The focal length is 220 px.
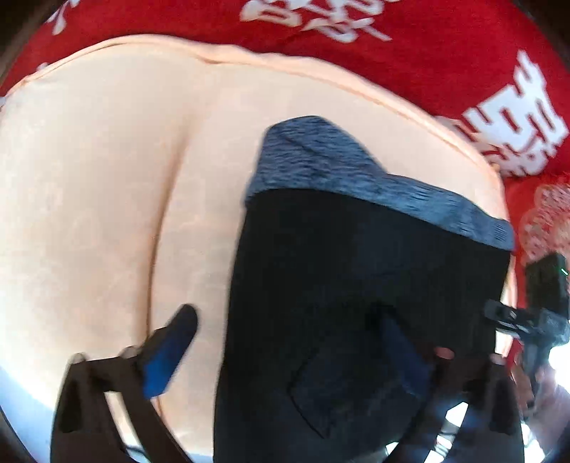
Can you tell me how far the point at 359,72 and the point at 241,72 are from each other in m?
0.145

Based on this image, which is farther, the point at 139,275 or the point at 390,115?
the point at 390,115

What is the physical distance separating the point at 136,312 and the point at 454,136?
1.604 feet

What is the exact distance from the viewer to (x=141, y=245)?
0.138 meters

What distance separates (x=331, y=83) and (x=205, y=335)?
0.912ft

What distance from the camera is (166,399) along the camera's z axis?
12.4cm

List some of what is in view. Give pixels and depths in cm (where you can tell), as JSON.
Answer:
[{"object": "peach cover", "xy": [106, 177], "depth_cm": 12.8}, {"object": "grey-blue patterned waistband", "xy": [320, 156]}, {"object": "black pants", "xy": [356, 285]}]

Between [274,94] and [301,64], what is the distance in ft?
0.197

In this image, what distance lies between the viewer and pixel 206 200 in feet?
0.522

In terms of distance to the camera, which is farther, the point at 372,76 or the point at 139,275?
the point at 372,76

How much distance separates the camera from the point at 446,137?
25.2 cm

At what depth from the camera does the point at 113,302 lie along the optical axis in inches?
4.73

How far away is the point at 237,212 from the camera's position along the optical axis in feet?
0.547

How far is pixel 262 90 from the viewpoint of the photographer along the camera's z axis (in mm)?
179

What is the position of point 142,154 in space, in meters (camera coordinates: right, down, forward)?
(-0.117, -0.069, 0.143)

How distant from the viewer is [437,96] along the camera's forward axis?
19.6 cm

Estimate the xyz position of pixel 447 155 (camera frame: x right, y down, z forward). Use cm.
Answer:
(26.7, -13.4, 25.9)
